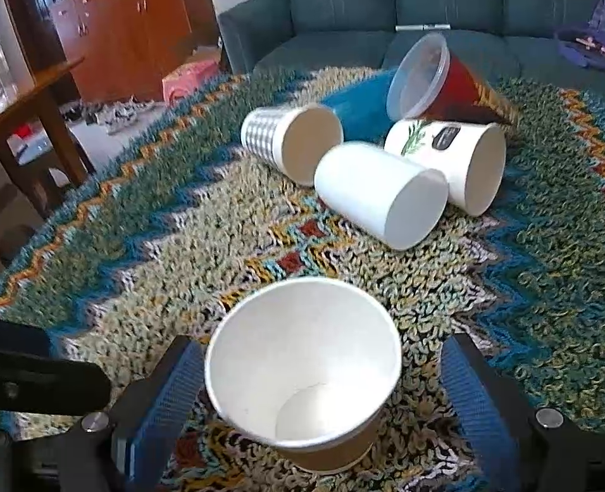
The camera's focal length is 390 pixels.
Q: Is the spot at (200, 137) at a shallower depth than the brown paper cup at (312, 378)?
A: No.
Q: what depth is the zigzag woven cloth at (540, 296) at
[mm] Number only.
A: 230
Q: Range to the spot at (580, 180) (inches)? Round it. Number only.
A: 12
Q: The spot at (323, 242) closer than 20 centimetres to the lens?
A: No.
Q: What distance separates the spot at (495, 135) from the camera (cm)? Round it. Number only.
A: 27
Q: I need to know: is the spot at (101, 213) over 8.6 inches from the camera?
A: Yes.
